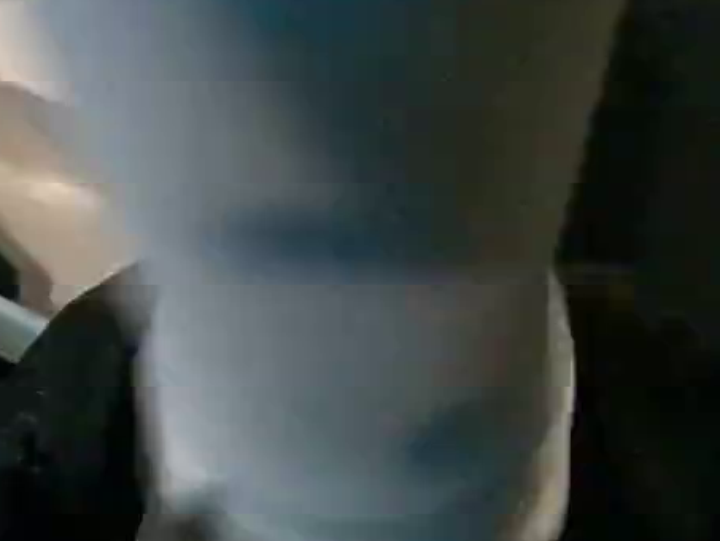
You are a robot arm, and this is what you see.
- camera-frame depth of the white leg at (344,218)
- 4.7 centimeters
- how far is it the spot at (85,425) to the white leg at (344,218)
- 3.9 centimeters
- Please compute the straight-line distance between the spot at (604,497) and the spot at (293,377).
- 3.8 centimeters
